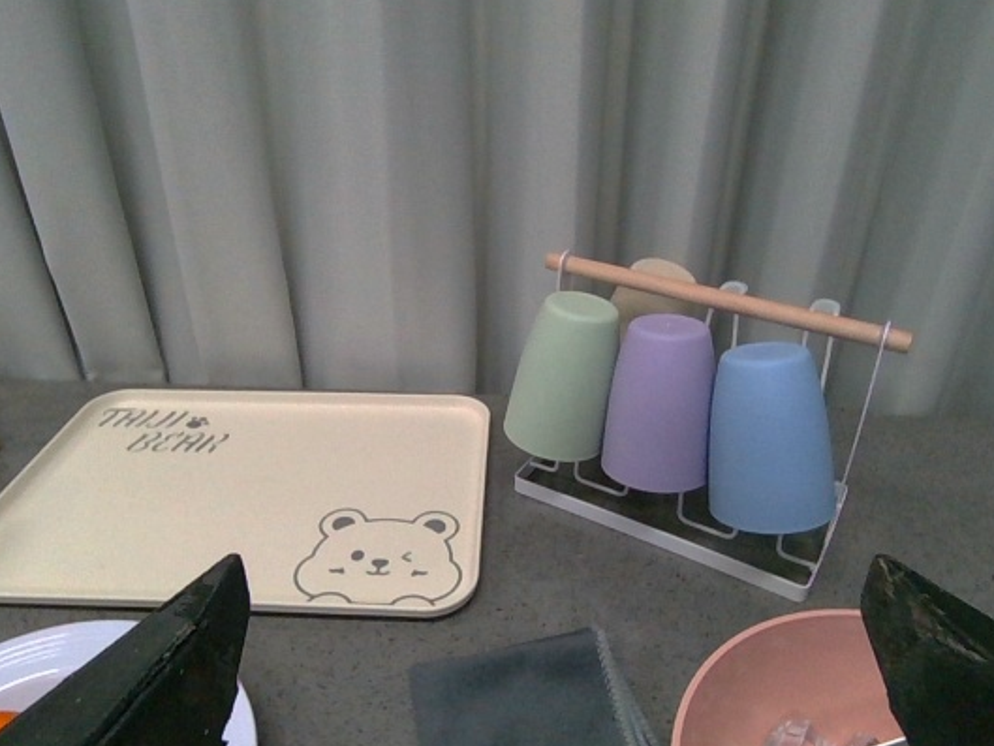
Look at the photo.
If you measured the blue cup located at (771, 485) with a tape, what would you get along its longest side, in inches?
It measures roughly 4.6 in.
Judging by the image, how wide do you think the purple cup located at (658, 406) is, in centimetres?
6.6 cm, roughly.
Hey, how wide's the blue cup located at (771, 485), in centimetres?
I'd say 7.1 cm.
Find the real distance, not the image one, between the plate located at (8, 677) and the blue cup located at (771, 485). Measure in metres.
Roughly 0.459 m.
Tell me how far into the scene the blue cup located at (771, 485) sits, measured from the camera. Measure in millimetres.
Around 454 mm.
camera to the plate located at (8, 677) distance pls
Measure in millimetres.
It's about 422 mm away.
